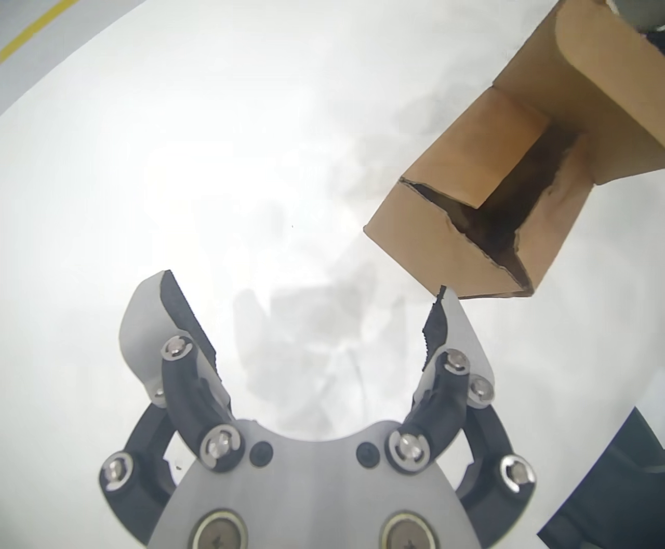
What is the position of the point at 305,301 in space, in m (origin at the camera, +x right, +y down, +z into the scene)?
(-0.009, 0.017, 0.184)

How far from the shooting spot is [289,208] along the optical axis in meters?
0.191

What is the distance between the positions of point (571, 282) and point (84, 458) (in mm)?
402

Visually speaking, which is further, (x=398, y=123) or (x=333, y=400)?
(x=398, y=123)

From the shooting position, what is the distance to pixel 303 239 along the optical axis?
0.189m

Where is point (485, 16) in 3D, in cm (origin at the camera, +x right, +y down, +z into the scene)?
(16.5, -25.8, 22.0)

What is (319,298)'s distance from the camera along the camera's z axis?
0.185 meters

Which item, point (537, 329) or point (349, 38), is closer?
point (537, 329)

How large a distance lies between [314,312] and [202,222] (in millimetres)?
108

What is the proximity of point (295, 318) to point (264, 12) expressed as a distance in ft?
0.893

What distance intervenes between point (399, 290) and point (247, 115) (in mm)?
185

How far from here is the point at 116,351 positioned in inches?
6.85

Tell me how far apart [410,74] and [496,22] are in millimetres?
124

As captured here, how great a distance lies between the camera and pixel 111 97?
194 mm

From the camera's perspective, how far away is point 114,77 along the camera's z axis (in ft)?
0.645

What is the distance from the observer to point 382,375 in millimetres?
181

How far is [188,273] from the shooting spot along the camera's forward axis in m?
0.182

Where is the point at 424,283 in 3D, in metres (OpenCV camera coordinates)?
(0.077, 0.004, 0.182)

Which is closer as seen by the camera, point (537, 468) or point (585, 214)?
point (537, 468)

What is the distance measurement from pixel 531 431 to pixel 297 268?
220 millimetres

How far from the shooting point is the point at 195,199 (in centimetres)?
18.9
